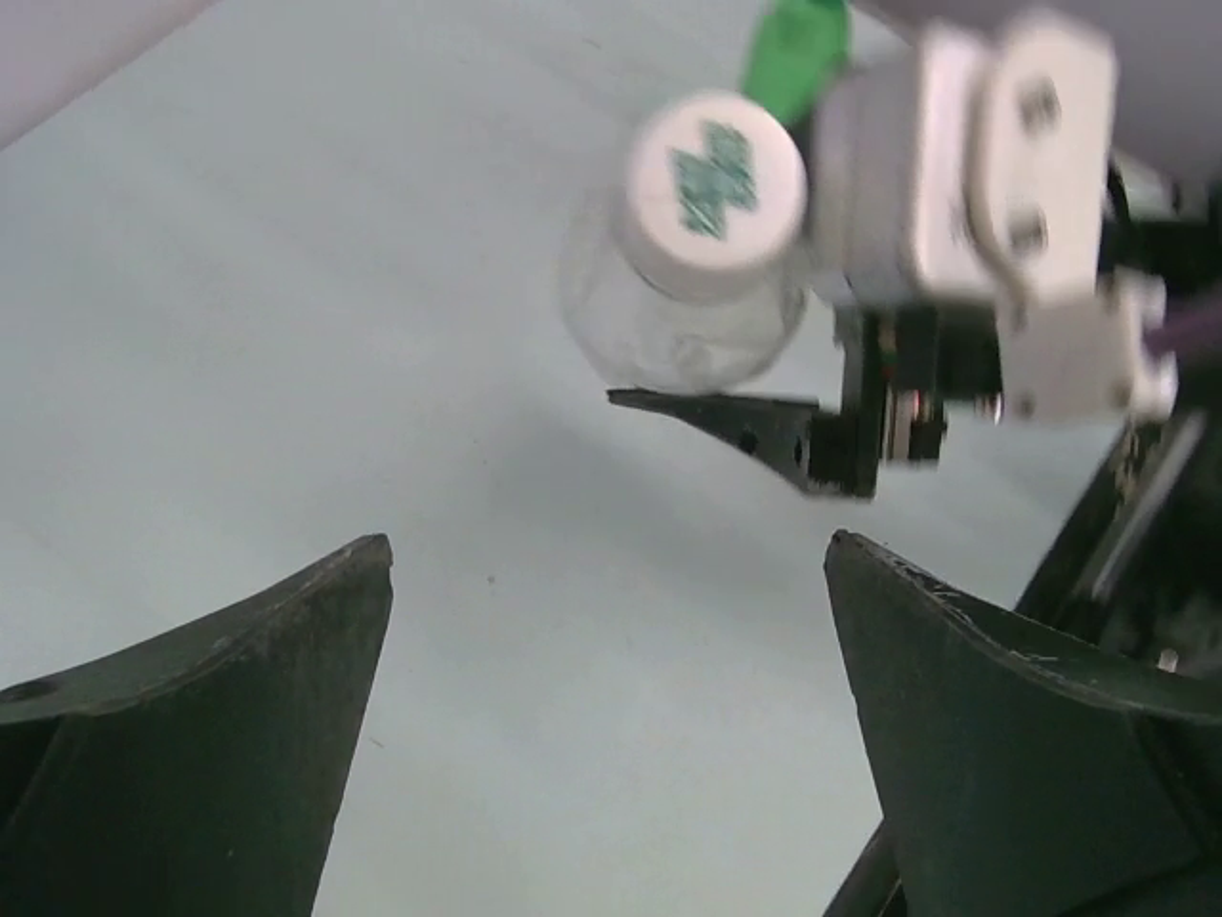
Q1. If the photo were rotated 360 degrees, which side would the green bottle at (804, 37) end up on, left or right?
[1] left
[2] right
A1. 2

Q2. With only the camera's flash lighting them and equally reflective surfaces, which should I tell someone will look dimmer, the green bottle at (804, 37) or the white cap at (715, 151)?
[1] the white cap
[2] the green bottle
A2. 2

